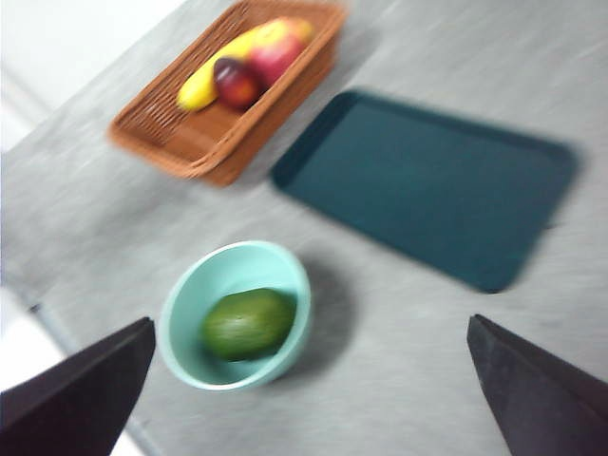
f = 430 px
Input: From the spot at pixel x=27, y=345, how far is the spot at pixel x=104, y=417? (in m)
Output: Just about 0.44 m.
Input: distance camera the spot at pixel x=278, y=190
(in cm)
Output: That's 46 cm.
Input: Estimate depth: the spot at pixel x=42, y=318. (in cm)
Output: The depth is 46 cm.
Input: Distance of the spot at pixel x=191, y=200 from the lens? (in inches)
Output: Roughly 19 in.
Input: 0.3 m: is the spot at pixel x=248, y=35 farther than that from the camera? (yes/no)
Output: Yes.
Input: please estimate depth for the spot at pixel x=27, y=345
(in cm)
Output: About 45 cm from the camera.
